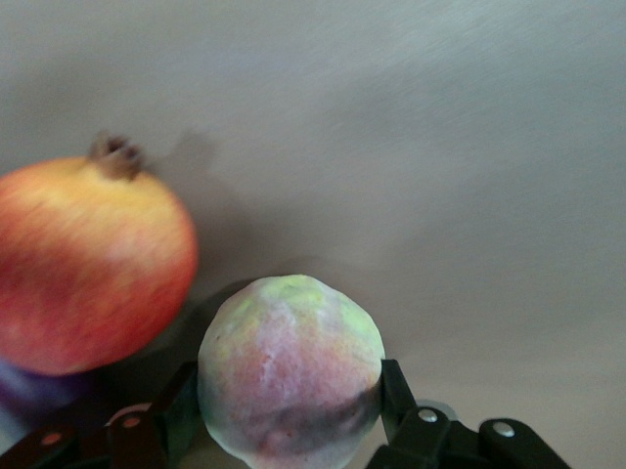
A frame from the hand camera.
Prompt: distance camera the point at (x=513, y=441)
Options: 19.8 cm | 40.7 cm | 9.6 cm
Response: 9.6 cm

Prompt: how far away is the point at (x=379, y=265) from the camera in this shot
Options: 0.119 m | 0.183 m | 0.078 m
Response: 0.183 m

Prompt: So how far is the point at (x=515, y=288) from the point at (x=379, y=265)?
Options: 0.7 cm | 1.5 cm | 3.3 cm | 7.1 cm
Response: 7.1 cm

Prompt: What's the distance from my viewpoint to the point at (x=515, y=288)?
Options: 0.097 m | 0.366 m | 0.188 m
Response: 0.188 m

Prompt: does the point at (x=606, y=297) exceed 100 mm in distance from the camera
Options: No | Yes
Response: Yes

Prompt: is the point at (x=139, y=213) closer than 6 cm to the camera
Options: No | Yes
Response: No

